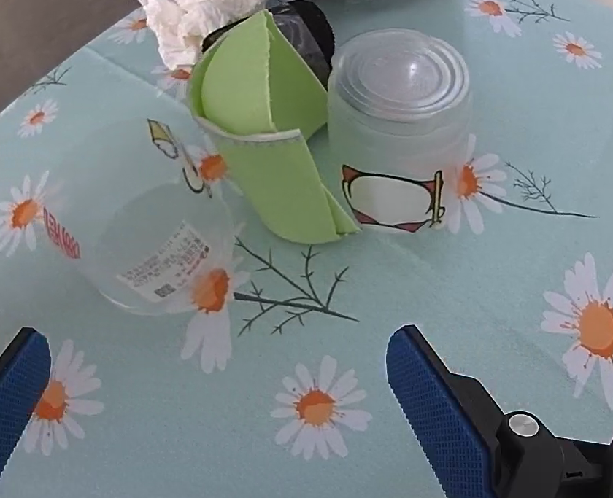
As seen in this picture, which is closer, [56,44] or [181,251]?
[181,251]

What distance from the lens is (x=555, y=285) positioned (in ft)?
0.603

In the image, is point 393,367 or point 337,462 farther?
point 337,462

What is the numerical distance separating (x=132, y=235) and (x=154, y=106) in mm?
153

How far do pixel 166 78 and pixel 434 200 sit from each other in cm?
21.4

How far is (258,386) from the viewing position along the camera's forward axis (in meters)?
0.181

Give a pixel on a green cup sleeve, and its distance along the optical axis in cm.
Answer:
(271, 141), 13.7 cm

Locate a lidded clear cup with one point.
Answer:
(397, 103)

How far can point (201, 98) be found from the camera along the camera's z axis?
0.155 metres

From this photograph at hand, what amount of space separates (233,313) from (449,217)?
0.111 m

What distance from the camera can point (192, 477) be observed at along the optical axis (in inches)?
6.42

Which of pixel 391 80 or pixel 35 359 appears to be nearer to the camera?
pixel 35 359

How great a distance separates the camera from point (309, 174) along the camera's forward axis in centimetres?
15.7

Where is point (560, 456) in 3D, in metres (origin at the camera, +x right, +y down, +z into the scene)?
(0.050, 0.039, 0.069)

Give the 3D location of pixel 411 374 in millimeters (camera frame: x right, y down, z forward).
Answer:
(27, 30, 105)

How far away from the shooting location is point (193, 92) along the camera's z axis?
0.510 feet

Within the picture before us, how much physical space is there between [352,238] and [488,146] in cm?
9.4

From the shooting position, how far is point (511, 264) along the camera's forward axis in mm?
192

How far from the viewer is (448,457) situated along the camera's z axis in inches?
3.29

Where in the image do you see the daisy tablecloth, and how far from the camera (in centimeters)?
[359,490], 15.5 centimeters
